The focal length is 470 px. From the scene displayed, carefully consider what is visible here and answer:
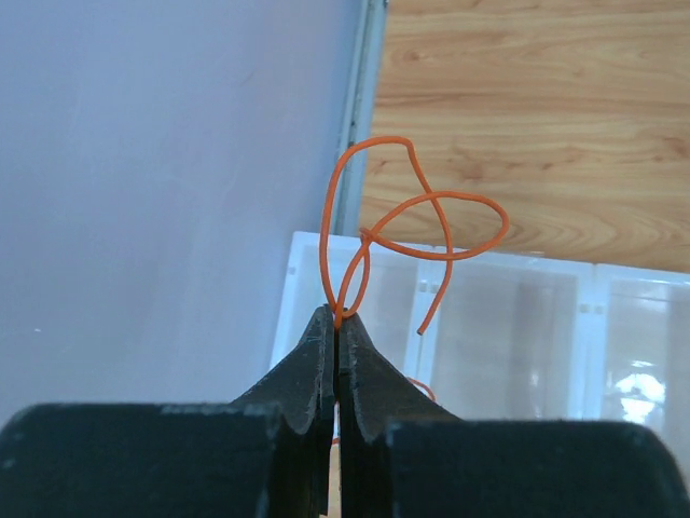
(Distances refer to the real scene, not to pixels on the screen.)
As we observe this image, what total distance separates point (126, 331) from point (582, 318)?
1.006 ft

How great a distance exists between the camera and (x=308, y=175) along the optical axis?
447 mm

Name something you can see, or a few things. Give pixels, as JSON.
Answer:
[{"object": "orange cable", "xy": [431, 198]}]

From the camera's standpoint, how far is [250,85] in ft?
1.047

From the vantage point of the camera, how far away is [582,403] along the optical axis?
0.334 metres

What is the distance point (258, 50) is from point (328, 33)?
0.526 feet

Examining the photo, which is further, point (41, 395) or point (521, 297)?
point (521, 297)

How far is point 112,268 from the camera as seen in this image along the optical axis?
212mm

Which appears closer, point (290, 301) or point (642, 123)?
point (290, 301)

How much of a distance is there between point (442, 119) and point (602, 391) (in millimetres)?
293

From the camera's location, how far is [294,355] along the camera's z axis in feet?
0.333

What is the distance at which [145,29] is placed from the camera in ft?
0.706

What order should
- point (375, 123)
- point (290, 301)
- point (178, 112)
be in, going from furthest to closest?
point (375, 123), point (290, 301), point (178, 112)

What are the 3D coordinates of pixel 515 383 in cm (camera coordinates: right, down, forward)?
(15.4, 11.2, 41.8)

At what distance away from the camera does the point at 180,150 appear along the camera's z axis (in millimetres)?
252

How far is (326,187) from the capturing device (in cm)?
49.9

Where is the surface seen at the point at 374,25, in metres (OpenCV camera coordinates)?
(0.034, -0.265, 0.530)

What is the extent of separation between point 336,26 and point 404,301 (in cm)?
29.0
